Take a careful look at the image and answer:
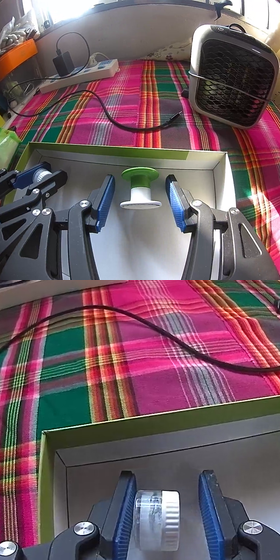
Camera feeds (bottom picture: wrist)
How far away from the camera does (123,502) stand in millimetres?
98

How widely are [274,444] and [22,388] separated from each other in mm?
177

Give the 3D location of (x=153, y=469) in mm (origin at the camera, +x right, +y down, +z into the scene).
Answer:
(7, 26, 139)

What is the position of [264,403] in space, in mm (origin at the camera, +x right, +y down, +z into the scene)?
(63, -8, 123)

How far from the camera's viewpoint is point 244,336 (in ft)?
0.680

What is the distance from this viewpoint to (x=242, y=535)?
0.237ft

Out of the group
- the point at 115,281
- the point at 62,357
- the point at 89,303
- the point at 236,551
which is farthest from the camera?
the point at 115,281

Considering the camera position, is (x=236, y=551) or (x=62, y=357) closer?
(x=236, y=551)

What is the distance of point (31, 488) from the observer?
135 mm

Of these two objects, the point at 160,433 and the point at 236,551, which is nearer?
the point at 236,551

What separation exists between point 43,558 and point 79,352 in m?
0.162

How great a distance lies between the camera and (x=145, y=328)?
213 mm

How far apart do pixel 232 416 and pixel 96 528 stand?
0.086 m

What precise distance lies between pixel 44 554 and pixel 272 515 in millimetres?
109

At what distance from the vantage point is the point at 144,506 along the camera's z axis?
101 mm

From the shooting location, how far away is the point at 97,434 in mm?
122

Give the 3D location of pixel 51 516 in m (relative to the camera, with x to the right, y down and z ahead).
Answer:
(-0.038, 0.041, 0.101)

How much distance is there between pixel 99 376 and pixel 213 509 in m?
0.124

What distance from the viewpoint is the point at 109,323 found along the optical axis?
222 mm

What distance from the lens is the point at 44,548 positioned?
0.247ft

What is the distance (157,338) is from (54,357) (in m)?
0.085

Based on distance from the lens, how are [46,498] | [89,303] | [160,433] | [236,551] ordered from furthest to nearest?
1. [89,303]
2. [160,433]
3. [46,498]
4. [236,551]

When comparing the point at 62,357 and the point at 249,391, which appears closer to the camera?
the point at 249,391
